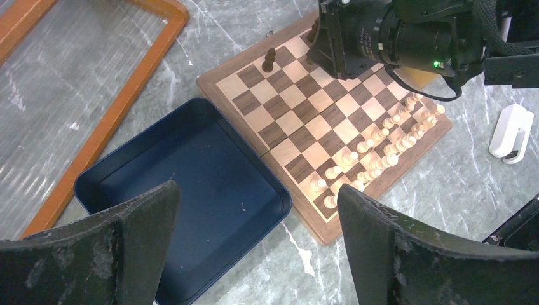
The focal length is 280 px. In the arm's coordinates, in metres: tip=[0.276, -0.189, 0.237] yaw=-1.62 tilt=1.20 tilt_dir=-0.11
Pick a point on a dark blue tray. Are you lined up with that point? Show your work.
Dark blue tray: pixel (191, 150)
Going straight down, the gripper lands at: (235, 218)
Offset right in the image ≈ -0.065 m
Offset up in the image ≈ 0.090 m
Image right, in the arm's axes = (cos(yaw), sin(yaw)) = (cos(-1.62), sin(-1.62)) = (-0.049, -0.999)
Image up, in the arm's axes = (-sin(yaw), cos(yaw)) = (0.999, -0.049)
Move = offset right × image right + offset up × image up = -0.065 × (-0.049, -0.999) + 0.090 × (0.999, -0.049) = (0.093, 0.061) m
Target = tip + move = (0.276, -0.189) + (0.093, 0.061) = (0.369, -0.128) m
Distance to move = √(0.093² + 0.061²) = 0.111 m
Lined up (within 0.02 m)? 0.111 ≥ 0.02, so no
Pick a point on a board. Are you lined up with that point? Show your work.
Board: pixel (302, 114)
Going straight down, the gripper lands at: (235, 218)
Offset right in the image ≈ 0.087 m
Offset up in the image ≈ 0.147 m
Image right, in the arm's axes = (cos(yaw), sin(yaw)) = (cos(-1.62), sin(-1.62)) = (-0.049, -0.999)
Image up, in the arm's axes = (-sin(yaw), cos(yaw)) = (0.999, -0.049)
Move = offset right × image right + offset up × image up = 0.087 × (-0.049, -0.999) + 0.147 × (0.999, -0.049) = (0.143, -0.094) m
Target = tip + move = (0.276, -0.189) + (0.143, -0.094) = (0.419, -0.283) m
Distance to move = √(0.143² + (-0.094)²) = 0.171 m
Lined up (within 0.02 m)? 0.171 ≥ 0.02, so no
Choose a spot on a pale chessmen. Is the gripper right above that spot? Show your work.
Pale chessmen: pixel (363, 145)
Going straight down, the gripper lands at: (235, 218)
Offset right in the image ≈ 0.173 m
Offset up in the image ≈ 0.103 m
Image right, in the arm's axes = (cos(yaw), sin(yaw)) = (cos(-1.62), sin(-1.62)) = (-0.049, -0.999)
Image up, in the arm's axes = (-sin(yaw), cos(yaw)) = (0.999, -0.049)
Move = offset right × image right + offset up × image up = 0.173 × (-0.049, -0.999) + 0.103 × (0.999, -0.049) = (0.094, -0.178) m
Target = tip + move = (0.276, -0.189) + (0.094, -0.178) = (0.370, -0.367) m
Distance to move = √(0.094² + (-0.178)²) = 0.201 m
Lined up (within 0.02 m)? 0.201 ≥ 0.02, so no
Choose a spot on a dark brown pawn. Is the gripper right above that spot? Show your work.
Dark brown pawn: pixel (270, 56)
Going straight down, the gripper lands at: (235, 218)
Offset right in the image ≈ 0.034 m
Offset up in the image ≈ 0.213 m
Image right, in the arm's axes = (cos(yaw), sin(yaw)) = (cos(-1.62), sin(-1.62)) = (-0.049, -0.999)
Image up, in the arm's axes = (-sin(yaw), cos(yaw)) = (0.999, -0.049)
Move = offset right × image right + offset up × image up = 0.034 × (-0.049, -0.999) + 0.213 × (0.999, -0.049) = (0.211, -0.044) m
Target = tip + move = (0.276, -0.189) + (0.211, -0.044) = (0.487, -0.233) m
Distance to move = √(0.211² + (-0.044)²) = 0.216 m
Lined up (within 0.02 m)? 0.216 ≥ 0.02, so no
